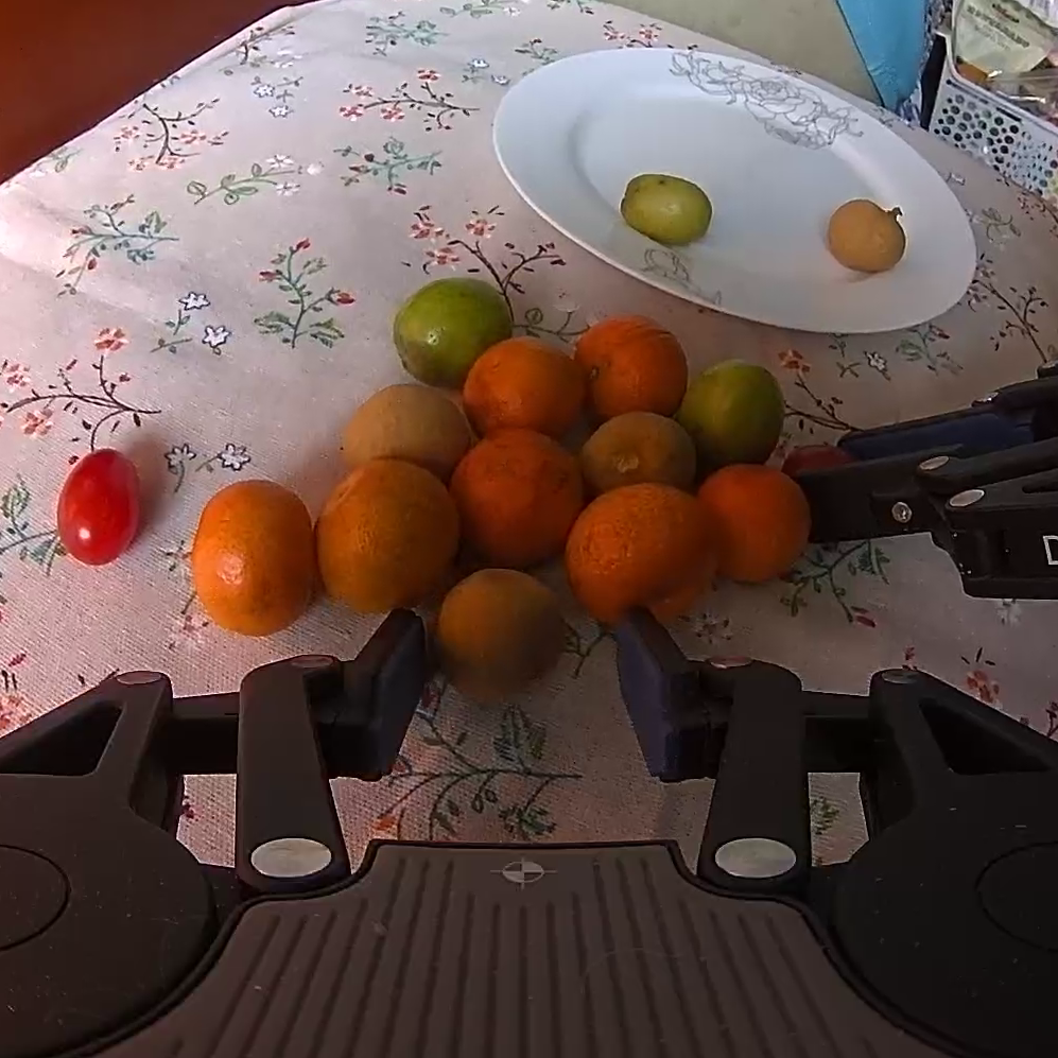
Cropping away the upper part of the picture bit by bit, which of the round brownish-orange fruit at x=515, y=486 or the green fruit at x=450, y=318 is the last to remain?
the round brownish-orange fruit
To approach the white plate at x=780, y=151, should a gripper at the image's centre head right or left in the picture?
right
